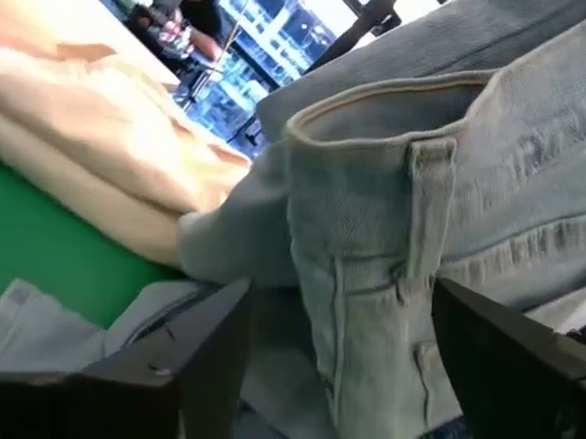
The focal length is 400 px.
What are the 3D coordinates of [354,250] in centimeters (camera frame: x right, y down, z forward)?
(2.1, 1.1, 13.7)

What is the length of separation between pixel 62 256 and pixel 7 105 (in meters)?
0.157

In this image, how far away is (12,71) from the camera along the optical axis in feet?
1.287

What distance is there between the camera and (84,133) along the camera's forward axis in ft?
1.341

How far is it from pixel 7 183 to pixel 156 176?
137 millimetres

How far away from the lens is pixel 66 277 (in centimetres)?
34.9

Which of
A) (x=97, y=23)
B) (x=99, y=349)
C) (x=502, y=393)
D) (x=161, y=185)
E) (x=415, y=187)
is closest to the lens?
(x=502, y=393)

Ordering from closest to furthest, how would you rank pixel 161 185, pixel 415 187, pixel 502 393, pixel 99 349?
pixel 502 393 < pixel 415 187 < pixel 99 349 < pixel 161 185

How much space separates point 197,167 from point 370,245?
1.454ft

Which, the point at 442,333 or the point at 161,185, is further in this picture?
the point at 161,185

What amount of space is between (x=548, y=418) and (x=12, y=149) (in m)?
0.461

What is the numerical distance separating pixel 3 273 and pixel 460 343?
1.120 feet

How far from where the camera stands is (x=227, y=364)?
0.256 ft

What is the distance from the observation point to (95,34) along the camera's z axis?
80.6 centimetres

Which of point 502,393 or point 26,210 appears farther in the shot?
point 26,210

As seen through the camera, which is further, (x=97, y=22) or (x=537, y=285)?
(x=97, y=22)

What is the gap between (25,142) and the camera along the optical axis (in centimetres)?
38.8

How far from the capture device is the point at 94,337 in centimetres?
32.5

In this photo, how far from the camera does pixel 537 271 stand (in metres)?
0.165

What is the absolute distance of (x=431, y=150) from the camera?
0.119 m

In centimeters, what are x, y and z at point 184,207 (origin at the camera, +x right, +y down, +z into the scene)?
(-12.4, -1.3, 45.8)

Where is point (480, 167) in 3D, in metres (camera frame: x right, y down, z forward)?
(0.067, -0.019, 0.141)

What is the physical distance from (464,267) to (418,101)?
6.7cm
